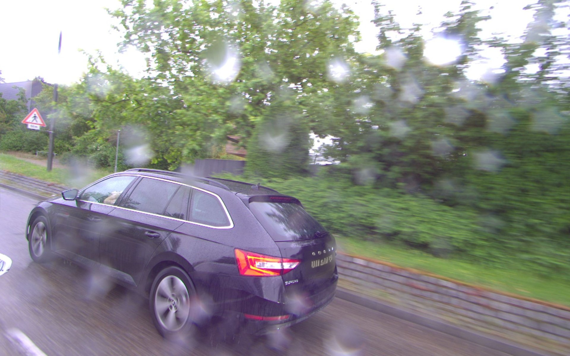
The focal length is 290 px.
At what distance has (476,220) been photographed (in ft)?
18.3

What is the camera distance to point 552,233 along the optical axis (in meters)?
5.01

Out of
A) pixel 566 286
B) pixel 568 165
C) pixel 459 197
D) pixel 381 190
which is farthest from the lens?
pixel 381 190

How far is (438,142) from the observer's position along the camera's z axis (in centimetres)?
622

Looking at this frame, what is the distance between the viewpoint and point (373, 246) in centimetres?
612

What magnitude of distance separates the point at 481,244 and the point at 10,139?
4600 cm

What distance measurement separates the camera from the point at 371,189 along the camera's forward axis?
6.90m

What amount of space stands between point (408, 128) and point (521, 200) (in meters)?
2.31

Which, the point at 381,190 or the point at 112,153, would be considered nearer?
the point at 381,190

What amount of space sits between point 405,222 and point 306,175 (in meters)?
3.76

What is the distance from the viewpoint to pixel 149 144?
16.1m

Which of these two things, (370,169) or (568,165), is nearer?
(568,165)

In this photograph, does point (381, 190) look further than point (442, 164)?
Yes

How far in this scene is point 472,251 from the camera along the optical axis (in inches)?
215

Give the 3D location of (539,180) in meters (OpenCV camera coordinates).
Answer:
(4.43, -0.10, 5.12)

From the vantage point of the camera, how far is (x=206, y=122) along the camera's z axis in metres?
10.9

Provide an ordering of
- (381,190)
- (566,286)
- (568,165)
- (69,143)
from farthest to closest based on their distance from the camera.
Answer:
(69,143)
(381,190)
(568,165)
(566,286)

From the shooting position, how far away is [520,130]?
16.9ft

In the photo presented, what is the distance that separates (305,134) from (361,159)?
2.82 meters

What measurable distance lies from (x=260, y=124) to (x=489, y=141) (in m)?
6.26

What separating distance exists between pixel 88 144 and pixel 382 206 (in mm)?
33451

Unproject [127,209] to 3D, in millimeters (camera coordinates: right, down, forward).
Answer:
(-1840, 262, 3391)

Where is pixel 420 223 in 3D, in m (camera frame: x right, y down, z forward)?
(2.66, 0.71, 5.80)
